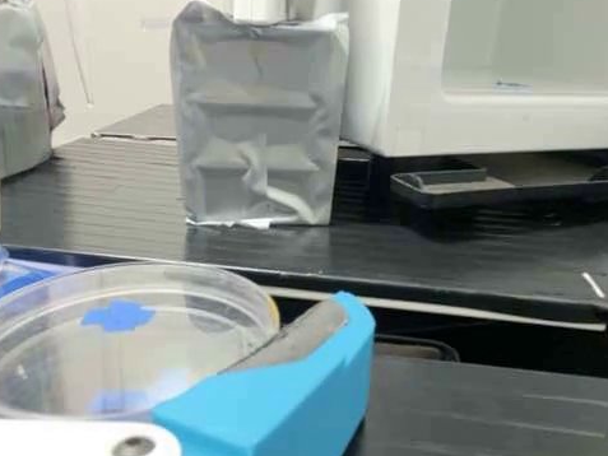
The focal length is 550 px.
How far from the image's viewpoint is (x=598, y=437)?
161 millimetres

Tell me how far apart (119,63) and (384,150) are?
1058 millimetres

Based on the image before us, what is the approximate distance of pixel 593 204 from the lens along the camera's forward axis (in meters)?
0.392

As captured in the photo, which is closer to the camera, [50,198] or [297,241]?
[297,241]

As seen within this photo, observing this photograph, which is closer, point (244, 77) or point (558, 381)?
point (558, 381)

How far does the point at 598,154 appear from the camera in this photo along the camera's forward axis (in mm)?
427

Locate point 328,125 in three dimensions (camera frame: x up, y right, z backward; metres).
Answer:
(0.058, 0.014, -0.315)

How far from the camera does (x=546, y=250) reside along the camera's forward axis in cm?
30.8

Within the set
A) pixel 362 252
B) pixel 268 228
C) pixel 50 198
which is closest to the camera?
pixel 362 252

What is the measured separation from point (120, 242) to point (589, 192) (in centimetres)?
28.5

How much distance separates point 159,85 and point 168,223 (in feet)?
3.280

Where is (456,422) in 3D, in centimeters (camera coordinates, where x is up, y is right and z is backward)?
(-5.8, 4.6, -16.5)

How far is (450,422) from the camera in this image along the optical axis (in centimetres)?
16.5

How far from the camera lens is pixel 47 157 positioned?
0.449 meters

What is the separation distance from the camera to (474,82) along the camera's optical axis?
42.5 centimetres

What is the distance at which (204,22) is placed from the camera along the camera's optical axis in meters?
0.296

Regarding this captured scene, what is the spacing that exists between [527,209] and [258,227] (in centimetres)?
18.4

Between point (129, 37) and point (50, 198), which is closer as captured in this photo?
point (50, 198)

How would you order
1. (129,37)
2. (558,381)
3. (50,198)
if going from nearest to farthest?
1. (558,381)
2. (50,198)
3. (129,37)

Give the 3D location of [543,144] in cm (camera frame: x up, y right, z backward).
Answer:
(5.6, 16.2, -37.6)

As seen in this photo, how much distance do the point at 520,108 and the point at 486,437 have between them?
256mm

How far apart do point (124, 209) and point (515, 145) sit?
0.842 feet

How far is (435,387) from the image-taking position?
180 millimetres
